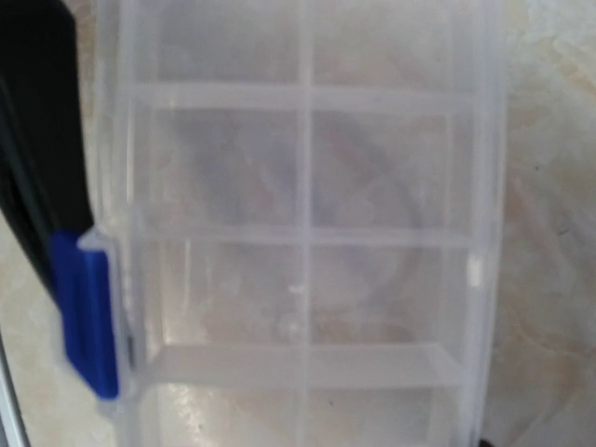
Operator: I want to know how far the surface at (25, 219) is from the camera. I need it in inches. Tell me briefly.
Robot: The surface at (25, 219) is at a depth of 4 in.
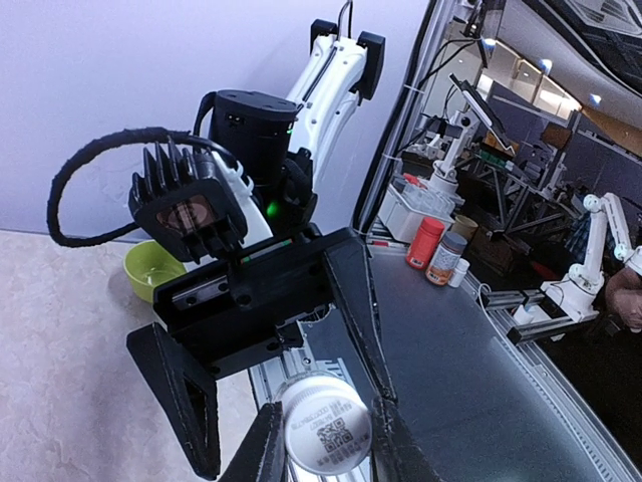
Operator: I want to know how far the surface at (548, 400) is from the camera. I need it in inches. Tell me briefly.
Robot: The surface at (548, 400) is at a depth of 19 in.
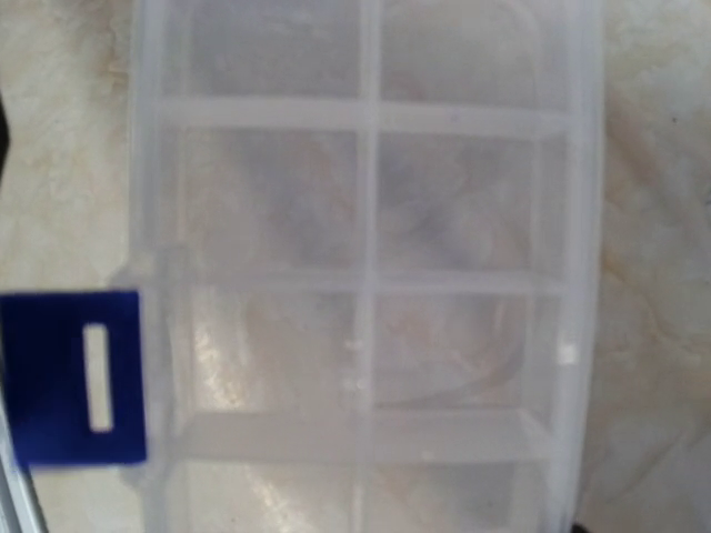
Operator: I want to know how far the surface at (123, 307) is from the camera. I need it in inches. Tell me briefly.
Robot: The surface at (123, 307) is at a depth of 3 in.
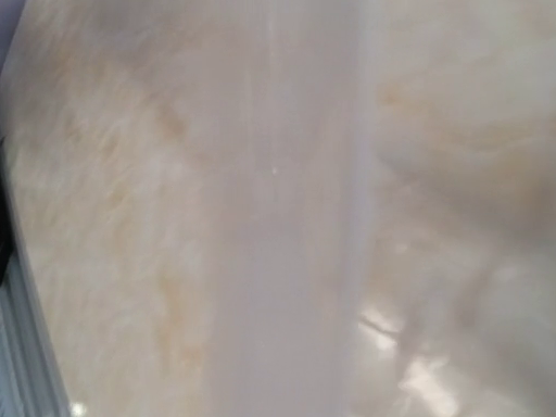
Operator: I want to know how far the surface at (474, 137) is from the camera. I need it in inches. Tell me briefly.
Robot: The surface at (474, 137) is at a depth of 6 in.
